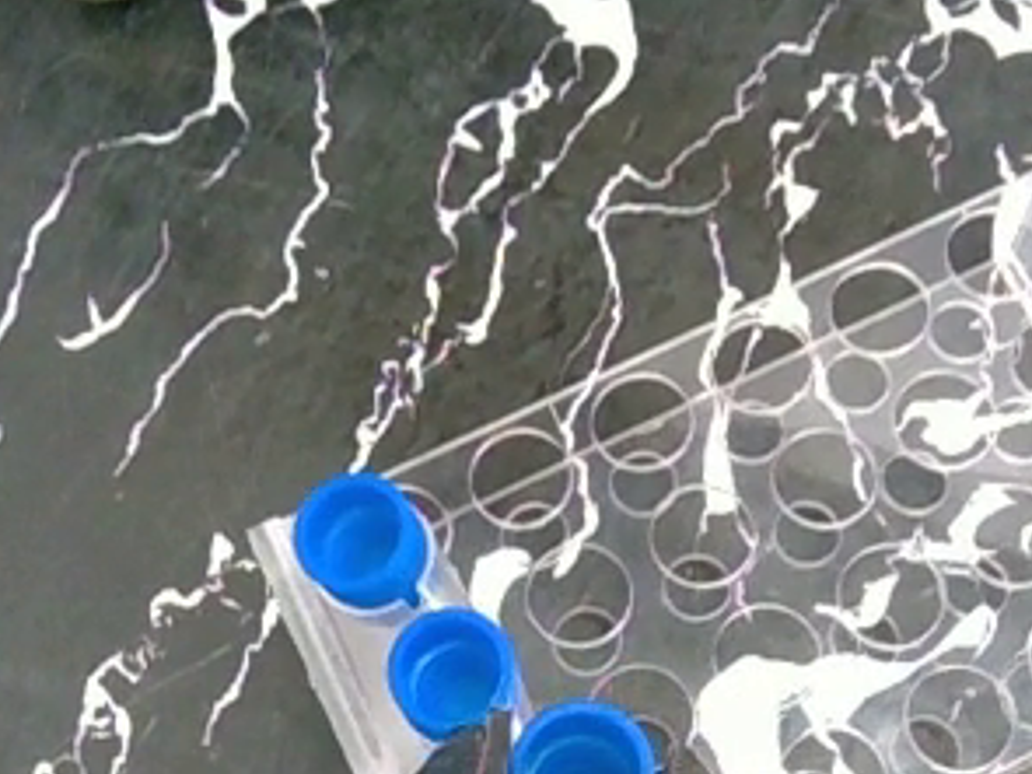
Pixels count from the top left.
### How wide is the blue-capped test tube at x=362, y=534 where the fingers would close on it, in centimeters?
1.3 cm.

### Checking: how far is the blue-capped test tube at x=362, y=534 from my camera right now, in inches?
6.0 in.

